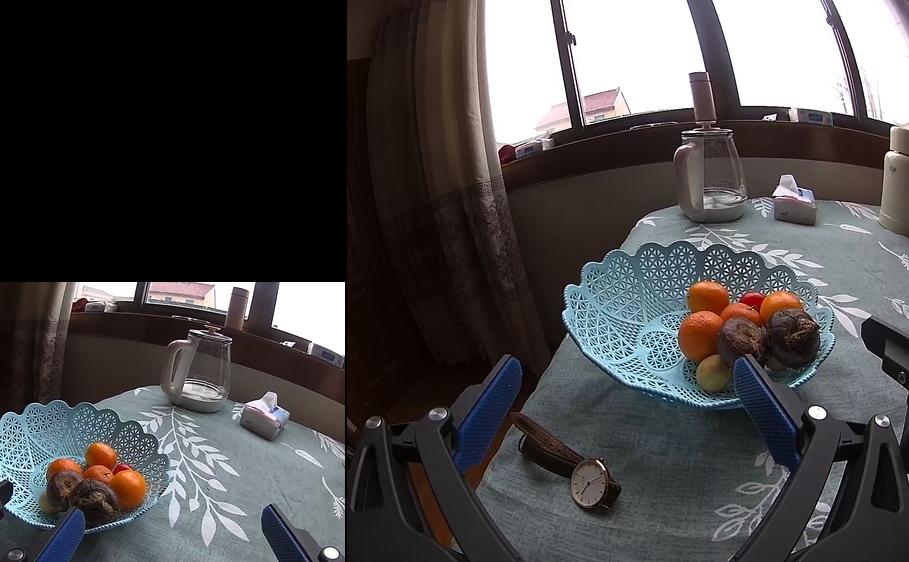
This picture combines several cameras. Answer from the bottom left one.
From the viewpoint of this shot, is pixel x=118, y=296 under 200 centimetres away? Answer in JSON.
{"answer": true}
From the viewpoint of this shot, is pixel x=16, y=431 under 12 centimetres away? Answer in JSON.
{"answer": false}
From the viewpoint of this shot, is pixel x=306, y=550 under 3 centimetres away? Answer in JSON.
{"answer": false}
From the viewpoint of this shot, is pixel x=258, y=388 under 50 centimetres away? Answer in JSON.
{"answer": false}
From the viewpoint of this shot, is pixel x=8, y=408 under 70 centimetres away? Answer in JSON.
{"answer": false}
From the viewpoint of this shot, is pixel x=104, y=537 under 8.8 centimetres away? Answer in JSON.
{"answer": false}
